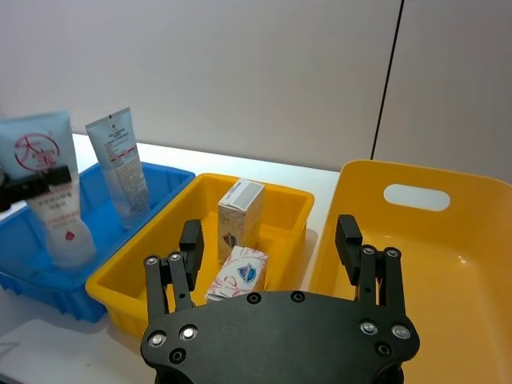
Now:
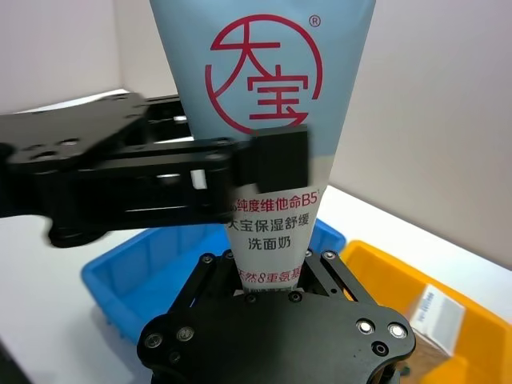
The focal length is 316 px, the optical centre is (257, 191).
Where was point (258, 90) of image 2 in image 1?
moved
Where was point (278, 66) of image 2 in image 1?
moved
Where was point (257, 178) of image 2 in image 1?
moved
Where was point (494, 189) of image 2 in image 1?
[306, 116]
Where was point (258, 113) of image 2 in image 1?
moved
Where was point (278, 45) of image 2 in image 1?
moved
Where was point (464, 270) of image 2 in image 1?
[307, 183]
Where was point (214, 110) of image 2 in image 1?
moved
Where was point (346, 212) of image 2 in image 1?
[216, 167]
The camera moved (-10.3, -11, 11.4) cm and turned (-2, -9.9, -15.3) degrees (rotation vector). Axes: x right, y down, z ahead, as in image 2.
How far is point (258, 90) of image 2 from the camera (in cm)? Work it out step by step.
In image 1: it moved, so can't triangulate
Estimated depth ≈ 8.8 cm
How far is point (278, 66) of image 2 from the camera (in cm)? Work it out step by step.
In image 1: it moved, so can't triangulate
Estimated depth ≈ 8.5 cm
